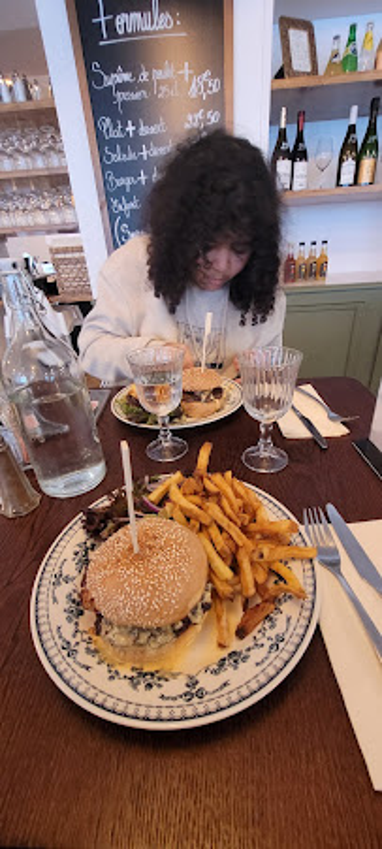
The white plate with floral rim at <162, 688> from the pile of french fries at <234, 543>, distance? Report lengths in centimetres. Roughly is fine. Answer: 16cm
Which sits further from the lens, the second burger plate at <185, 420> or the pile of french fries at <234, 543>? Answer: the second burger plate
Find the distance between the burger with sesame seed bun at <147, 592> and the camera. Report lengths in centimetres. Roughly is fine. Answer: 41cm
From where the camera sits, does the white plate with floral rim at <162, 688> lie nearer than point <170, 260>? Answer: yes
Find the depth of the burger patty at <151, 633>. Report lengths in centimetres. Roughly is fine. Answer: 42cm
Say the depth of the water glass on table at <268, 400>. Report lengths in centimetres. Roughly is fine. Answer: 66cm
